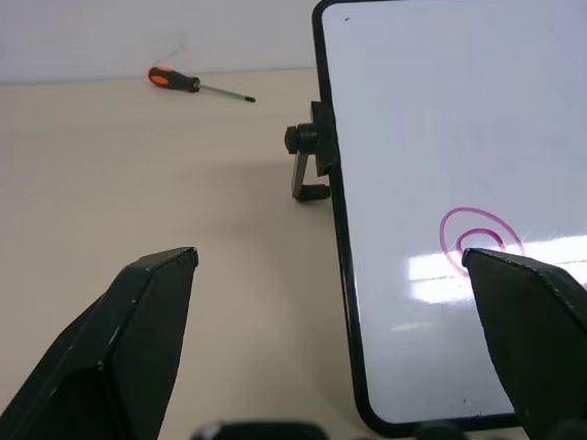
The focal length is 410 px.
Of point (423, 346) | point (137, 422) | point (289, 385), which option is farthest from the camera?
point (289, 385)

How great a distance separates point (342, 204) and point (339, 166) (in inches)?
0.67

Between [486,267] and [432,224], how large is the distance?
72mm

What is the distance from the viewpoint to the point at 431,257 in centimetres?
16.1

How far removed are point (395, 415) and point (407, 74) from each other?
0.478 feet

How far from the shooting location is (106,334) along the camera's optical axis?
2.45 inches

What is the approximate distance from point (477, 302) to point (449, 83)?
124 mm

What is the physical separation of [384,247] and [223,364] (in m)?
0.093

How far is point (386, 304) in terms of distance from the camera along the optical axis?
15.4 centimetres

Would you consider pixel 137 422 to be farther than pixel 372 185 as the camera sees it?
No

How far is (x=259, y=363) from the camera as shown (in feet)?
0.616

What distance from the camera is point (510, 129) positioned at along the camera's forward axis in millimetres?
180

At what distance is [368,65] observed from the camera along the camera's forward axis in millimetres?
187

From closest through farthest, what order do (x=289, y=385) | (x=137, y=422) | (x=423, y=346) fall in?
(x=137, y=422) → (x=423, y=346) → (x=289, y=385)

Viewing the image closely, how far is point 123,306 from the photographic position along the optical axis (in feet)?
0.220

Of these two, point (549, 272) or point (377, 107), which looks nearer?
point (549, 272)

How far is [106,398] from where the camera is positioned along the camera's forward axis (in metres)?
0.061

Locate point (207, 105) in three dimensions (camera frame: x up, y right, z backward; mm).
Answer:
(111, -84, -395)

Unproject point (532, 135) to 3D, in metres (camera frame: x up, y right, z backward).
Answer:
(0.038, 0.107, -0.179)

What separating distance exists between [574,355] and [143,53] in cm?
47.1

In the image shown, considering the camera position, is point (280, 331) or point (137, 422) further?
point (280, 331)

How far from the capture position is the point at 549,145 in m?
0.178

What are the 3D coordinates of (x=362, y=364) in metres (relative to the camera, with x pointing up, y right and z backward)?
(-0.053, 0.025, -0.146)
